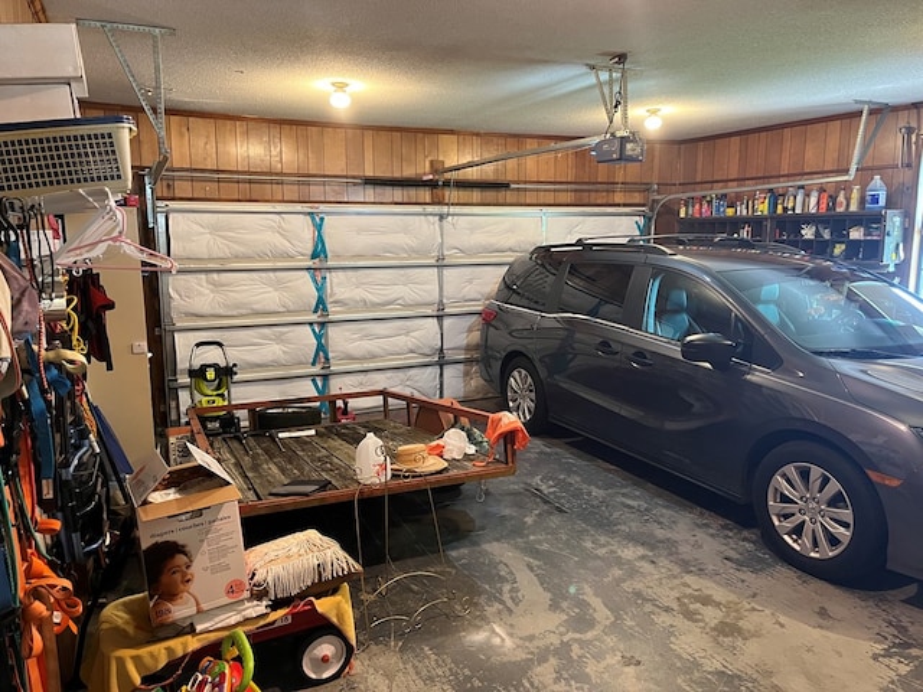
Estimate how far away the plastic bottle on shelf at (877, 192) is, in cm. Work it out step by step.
Opposite edges: (876, 175), (875, 210)
True span ≈ 31.1 cm
Span in pixels = √((876 − 875)² + (210 − 175)²) = 35 px
Focal length ≈ 680 px
Distance = focal length × true span ÷ span in pixels = 680 × 31.1 ÷ 35 = 604.2 cm
